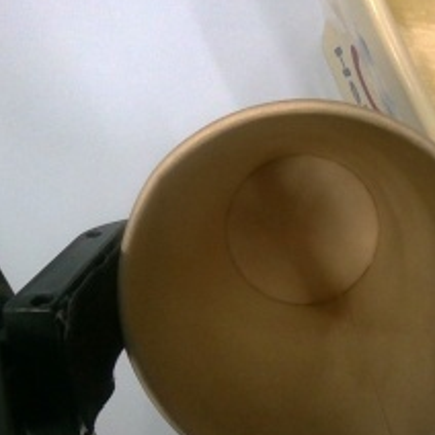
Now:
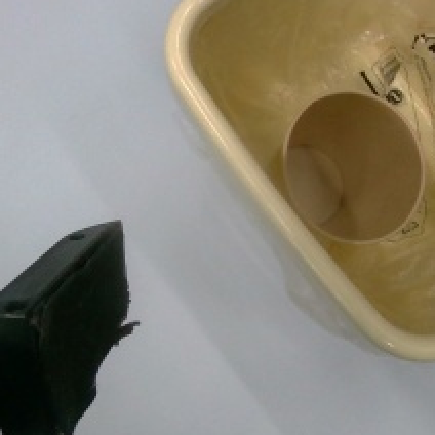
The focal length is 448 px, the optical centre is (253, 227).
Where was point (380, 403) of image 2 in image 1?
hidden
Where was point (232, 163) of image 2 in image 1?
[378, 28]
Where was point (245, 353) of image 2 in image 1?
hidden
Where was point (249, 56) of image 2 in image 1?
out of view
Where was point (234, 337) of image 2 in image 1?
hidden
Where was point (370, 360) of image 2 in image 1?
hidden
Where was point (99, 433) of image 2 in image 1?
hidden
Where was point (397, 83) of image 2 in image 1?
out of view
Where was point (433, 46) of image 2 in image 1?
out of view
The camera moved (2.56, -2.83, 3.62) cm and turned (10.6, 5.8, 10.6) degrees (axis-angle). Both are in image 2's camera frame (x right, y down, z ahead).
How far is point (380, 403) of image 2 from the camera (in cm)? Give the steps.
In image 1: hidden, so can't triangulate
Estimated depth ≈ 29.3 cm
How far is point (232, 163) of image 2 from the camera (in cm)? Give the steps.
In image 1: (378, 28)
Lens distortion: small
With the camera's turn undone = (378, 28) rotated by (-10.6, -5.8, -10.6) degrees = (296, 109)
Shift in x = 296 - 232 = 64 px
Pixels from centre = 296 - 253 = 43 px
Depth = (focal length · move right - pixels from centre · move ahead) / shift = (448 · 2.56 - 43 · 3.62) / 64 = (1146.88 - 155.66) / 64 = 991.22 / 64 = 15.5 cm
